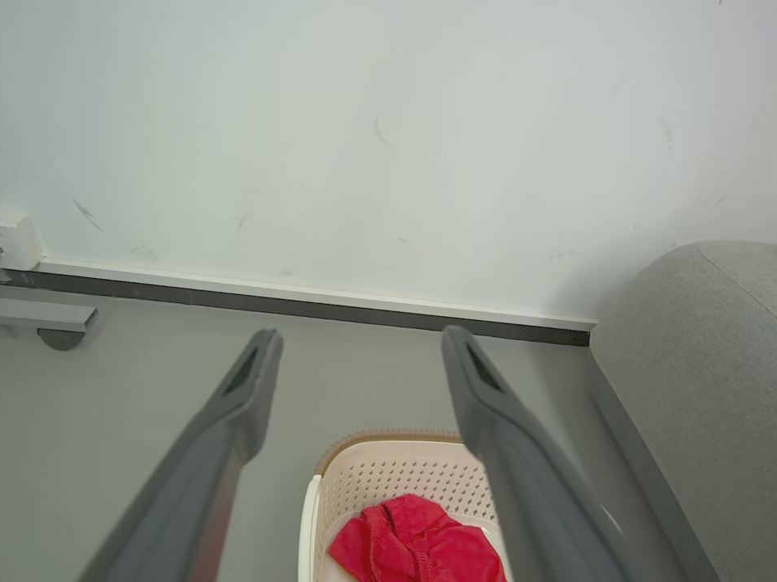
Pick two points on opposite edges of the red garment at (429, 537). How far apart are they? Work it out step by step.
True span ~ 18.8 cm
Opposite edges: (335, 537), (486, 537)
Apparent span = 486 - 335 = 151 px
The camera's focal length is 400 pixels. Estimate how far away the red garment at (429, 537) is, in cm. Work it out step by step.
Depth = focal length * true span / apparent span = 400 * 18.8 / 151 = 49.8 cm
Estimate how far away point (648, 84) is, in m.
0.541
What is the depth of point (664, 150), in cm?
59.7
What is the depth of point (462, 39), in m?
0.514
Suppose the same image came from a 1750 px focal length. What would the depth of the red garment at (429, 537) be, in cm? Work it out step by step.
Depth = focal length * true span / apparent span = 1750 * 18.8 / 151 = 217.9 cm
